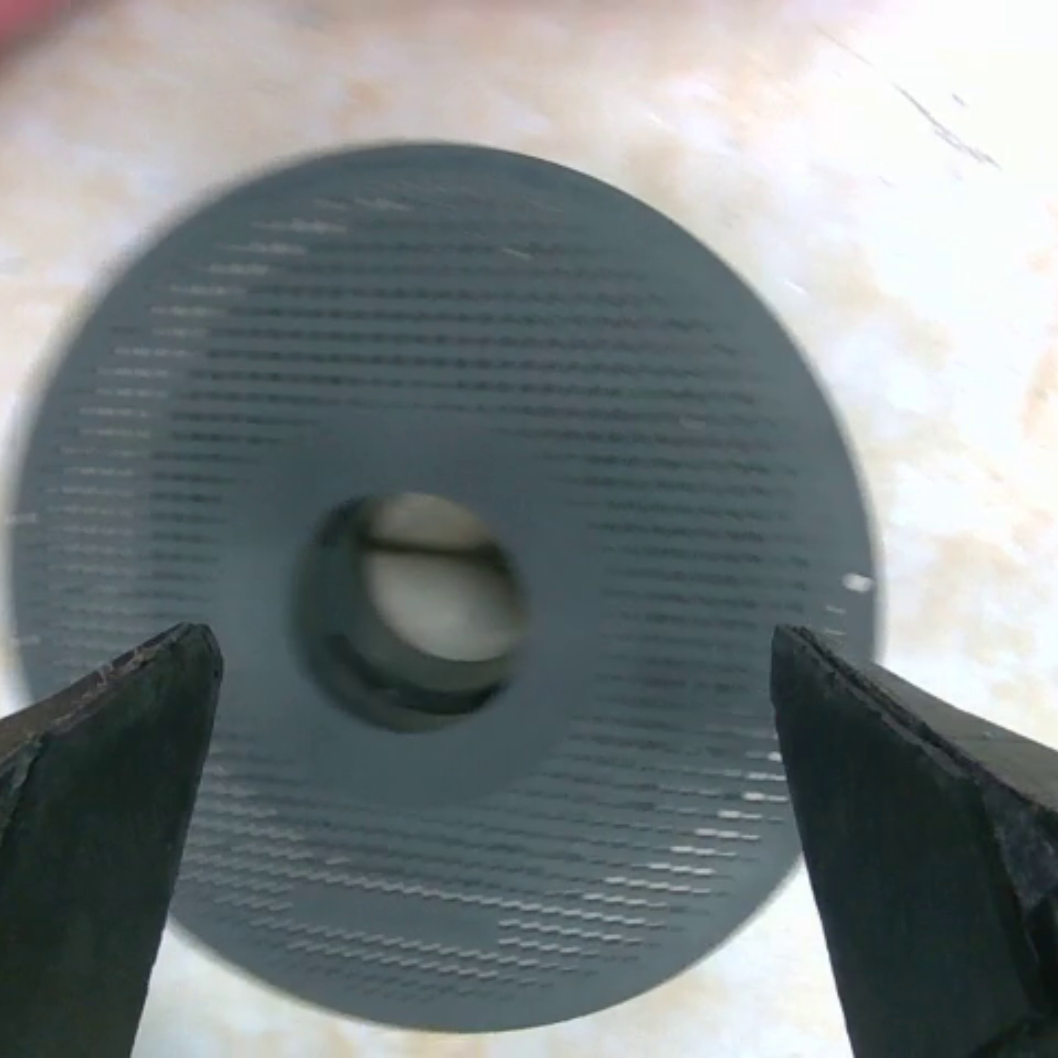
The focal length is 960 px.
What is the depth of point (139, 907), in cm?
11.8
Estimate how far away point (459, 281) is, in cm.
19.9
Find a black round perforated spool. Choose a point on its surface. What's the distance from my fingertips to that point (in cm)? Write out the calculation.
Where the fingertips would meet: at (491, 653), depth ≈ 14.9 cm
Black round perforated spool: at (419, 320), depth ≈ 20.3 cm
Forward = object depth - fingertip depth = 20.3 - 14.9 = 5.4 cm
Right of the fingertips ≈ -1.5 cm
Down from the fingertips ≈ -6.4 cm
Straight-line distance = √(forward² + right² + down²) = √(5.4² + (-1.5)² + (-6.4)²) = 8.5 cm
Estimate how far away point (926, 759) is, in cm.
9.6
